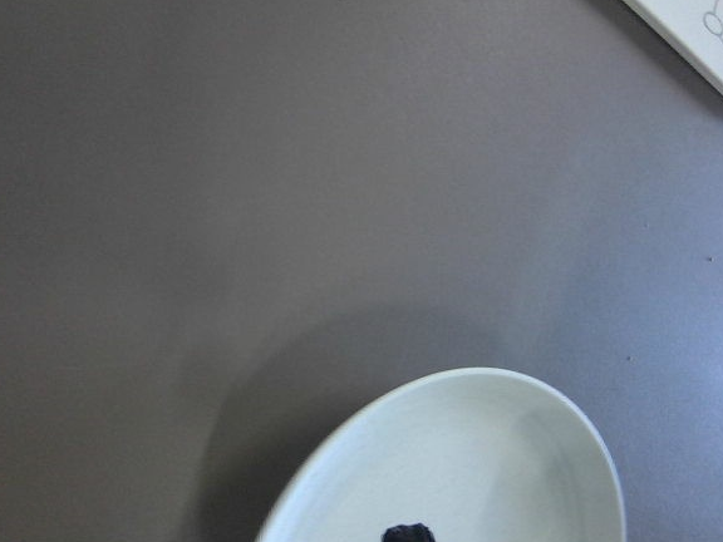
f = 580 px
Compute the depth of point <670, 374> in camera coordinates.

0.367 m

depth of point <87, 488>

0.238 m

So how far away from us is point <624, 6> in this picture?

0.352 m

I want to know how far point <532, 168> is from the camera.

0.327 m

